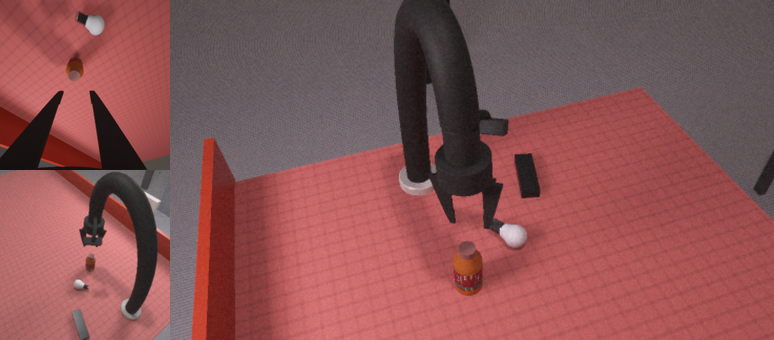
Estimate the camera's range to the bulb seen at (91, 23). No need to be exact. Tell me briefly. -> Roughly 20 centimetres from the viewpoint.
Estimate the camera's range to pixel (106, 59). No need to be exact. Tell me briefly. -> Roughly 29 centimetres from the viewpoint.
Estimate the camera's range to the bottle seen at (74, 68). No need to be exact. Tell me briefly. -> Roughly 20 centimetres from the viewpoint.
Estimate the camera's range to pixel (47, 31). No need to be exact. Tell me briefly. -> Roughly 24 centimetres from the viewpoint.
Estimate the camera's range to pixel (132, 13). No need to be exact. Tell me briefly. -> Roughly 23 centimetres from the viewpoint.
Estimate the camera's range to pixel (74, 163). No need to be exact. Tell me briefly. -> Roughly 56 centimetres from the viewpoint.
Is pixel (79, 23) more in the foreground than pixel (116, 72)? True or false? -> True.
